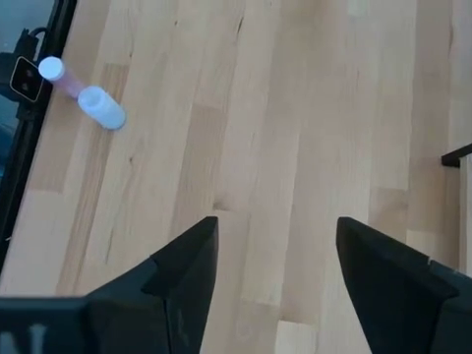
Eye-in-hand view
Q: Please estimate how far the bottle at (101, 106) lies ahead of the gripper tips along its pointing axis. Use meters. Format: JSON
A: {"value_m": 0.264}
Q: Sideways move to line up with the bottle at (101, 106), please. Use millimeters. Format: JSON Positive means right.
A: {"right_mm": -170}
